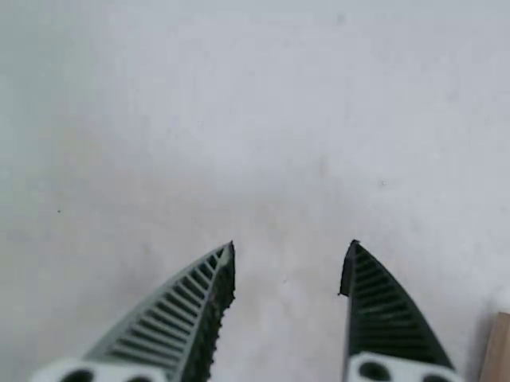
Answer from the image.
**Question:** If I'm looking through this camera, how far away is the desk at column 239, row 120? Measure in centimetres. No need to be exact.
**Answer:** approx. 17 centimetres

**Question:** If I'm looking through this camera, how far away is the point at column 50, row 176? Measure in centimetres. No need to be exact.
**Answer:** approx. 15 centimetres

**Question:** If I'm looking through this camera, how far away is the point at column 77, row 151? Measure in centimetres. No need to be exact.
**Answer:** approx. 16 centimetres

**Question:** If I'm looking through this camera, how far away is the point at column 476, row 94? Measure in centimetres. No need to be exact.
**Answer:** approx. 18 centimetres

**Question:** If I'm looking through this camera, how far away is the point at column 91, row 224? Measure in centimetres. No need to be exact.
**Answer:** approx. 15 centimetres

**Question:** If I'm looking through this camera, how far away is the point at column 252, row 170? Measure in centimetres. No need to be exact.
**Answer:** approx. 16 centimetres

